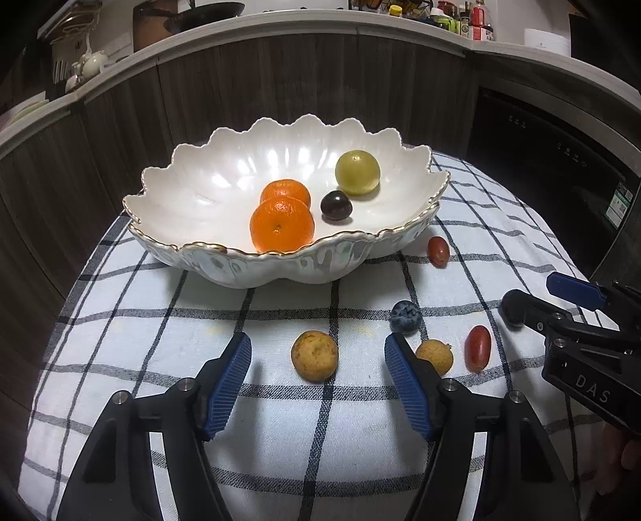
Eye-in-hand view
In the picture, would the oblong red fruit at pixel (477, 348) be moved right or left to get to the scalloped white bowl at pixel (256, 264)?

Left

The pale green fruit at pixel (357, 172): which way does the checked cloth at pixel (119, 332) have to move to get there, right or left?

Right

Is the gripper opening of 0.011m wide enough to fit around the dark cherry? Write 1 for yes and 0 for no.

0

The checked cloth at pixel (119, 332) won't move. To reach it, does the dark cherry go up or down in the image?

Down

